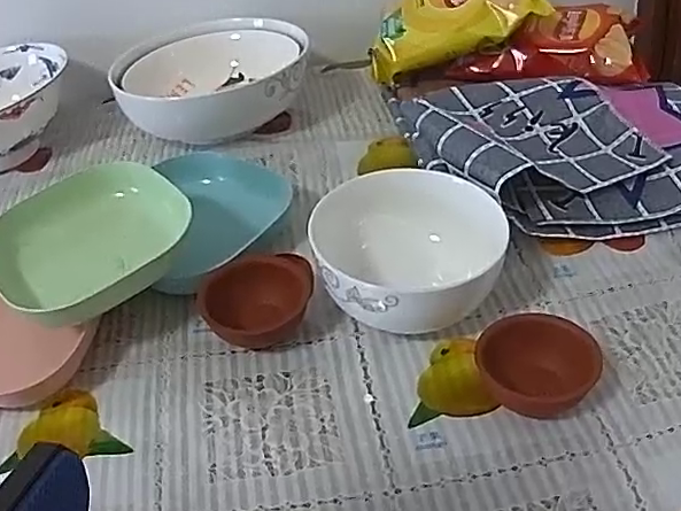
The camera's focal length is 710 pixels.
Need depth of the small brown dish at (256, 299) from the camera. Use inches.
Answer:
18 in
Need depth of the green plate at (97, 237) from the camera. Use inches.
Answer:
19 in
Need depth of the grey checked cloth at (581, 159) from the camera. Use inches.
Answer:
21 in
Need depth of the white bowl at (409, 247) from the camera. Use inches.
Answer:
19 in
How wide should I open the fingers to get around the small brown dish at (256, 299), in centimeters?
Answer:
7 cm
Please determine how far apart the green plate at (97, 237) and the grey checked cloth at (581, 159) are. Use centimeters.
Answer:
37 cm
